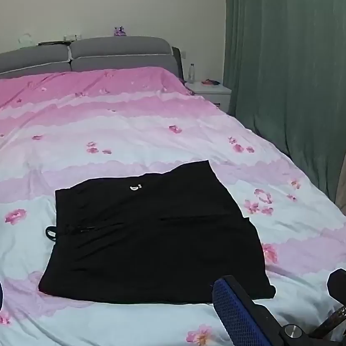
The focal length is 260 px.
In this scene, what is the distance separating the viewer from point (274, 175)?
0.919m

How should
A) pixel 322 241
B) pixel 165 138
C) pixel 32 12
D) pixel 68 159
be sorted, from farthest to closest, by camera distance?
pixel 32 12
pixel 165 138
pixel 68 159
pixel 322 241

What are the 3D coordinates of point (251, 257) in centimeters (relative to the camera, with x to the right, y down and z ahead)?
(19.8, 19.4, 58.2)

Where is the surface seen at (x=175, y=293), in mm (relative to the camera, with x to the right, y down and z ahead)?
(13, 237, 473)

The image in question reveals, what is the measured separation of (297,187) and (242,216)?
0.325 m

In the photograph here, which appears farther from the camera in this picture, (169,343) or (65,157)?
(65,157)

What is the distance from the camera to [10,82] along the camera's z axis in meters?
1.391

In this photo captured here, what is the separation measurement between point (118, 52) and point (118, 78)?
0.493 metres

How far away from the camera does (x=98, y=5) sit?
183.8 cm

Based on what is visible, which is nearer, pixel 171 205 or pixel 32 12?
pixel 171 205

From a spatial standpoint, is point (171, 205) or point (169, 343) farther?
point (171, 205)

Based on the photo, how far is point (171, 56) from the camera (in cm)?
208.4

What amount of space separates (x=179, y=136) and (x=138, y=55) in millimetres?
1280

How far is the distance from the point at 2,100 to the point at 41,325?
141.1cm

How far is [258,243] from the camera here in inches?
24.65

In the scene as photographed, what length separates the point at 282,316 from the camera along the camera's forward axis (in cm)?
46.7

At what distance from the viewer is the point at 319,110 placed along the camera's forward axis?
59.66 inches

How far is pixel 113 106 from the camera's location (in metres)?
1.256

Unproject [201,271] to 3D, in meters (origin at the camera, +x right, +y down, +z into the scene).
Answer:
(0.070, 0.210, 0.531)

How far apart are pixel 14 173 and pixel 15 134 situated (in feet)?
0.976

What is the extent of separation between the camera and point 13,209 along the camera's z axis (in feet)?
1.993

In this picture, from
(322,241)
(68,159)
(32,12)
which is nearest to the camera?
(322,241)

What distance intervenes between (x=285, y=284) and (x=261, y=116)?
173.9 centimetres
